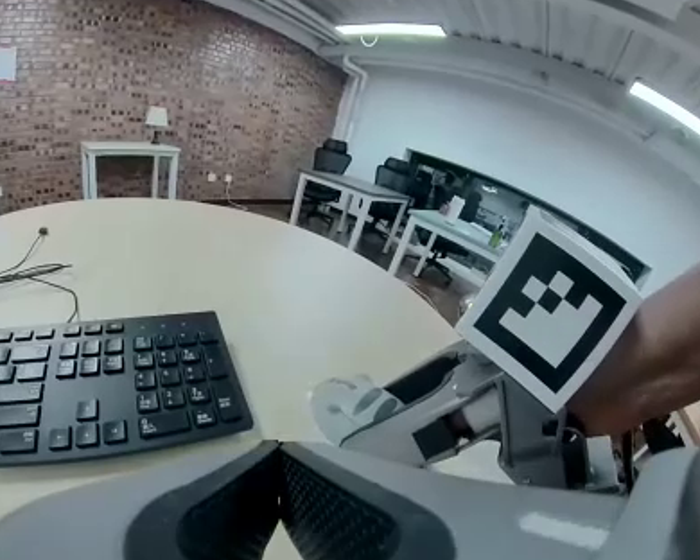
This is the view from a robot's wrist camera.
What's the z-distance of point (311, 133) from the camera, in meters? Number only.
4.03
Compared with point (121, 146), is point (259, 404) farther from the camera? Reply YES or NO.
NO
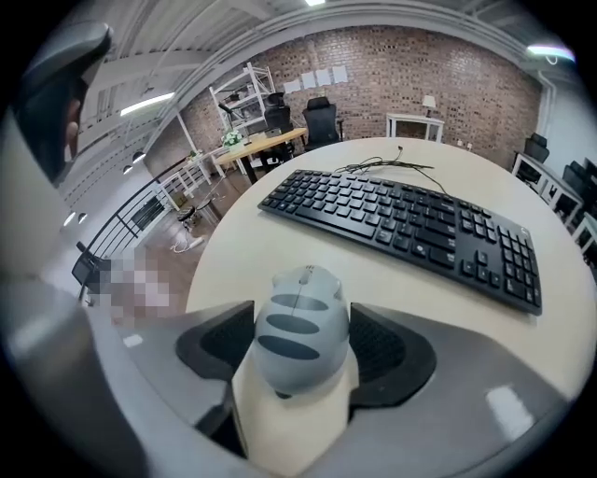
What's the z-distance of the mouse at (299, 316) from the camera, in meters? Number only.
0.07
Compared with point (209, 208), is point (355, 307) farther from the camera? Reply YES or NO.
NO
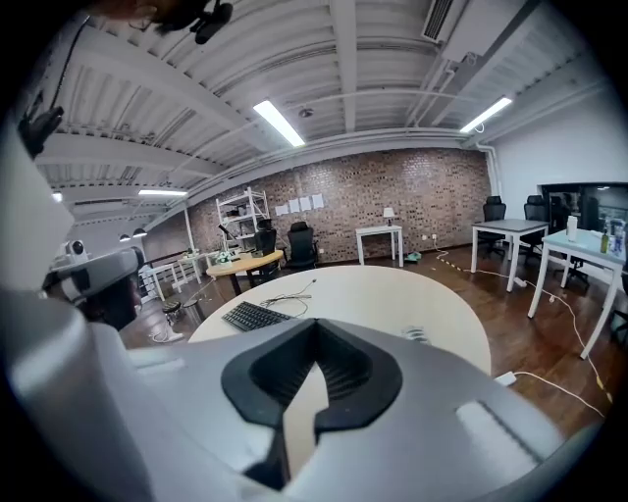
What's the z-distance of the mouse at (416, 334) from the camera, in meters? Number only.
0.31
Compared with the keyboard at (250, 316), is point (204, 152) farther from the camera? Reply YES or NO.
YES
